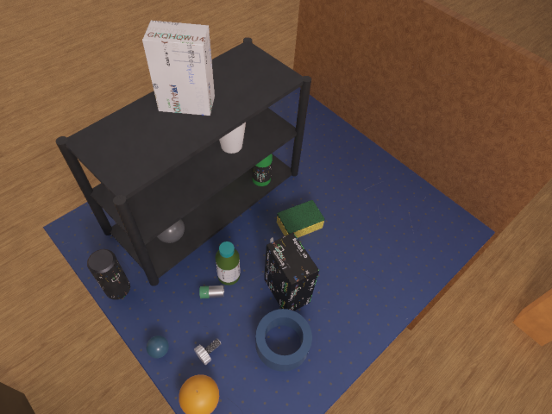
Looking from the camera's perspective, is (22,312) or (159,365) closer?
(159,365)

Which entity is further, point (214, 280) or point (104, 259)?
point (214, 280)

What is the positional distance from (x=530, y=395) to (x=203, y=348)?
1.322 meters

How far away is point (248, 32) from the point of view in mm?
2700

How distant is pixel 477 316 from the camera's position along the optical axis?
1.691m

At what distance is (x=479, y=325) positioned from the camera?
1671 millimetres

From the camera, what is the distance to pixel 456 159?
103.4cm

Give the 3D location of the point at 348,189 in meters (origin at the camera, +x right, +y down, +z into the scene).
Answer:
(0.188, -0.046, 1.120)

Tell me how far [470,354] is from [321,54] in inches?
47.91

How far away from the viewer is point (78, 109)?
2.237m

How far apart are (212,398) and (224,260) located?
0.841ft

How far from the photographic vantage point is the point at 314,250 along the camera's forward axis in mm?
1011

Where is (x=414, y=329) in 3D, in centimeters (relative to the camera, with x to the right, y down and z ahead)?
(53.2, 47.2, 164.7)

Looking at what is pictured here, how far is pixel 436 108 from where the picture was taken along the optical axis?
0.997m

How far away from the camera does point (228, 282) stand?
938mm

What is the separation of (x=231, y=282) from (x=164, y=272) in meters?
0.152

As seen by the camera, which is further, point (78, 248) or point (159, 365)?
point (78, 248)
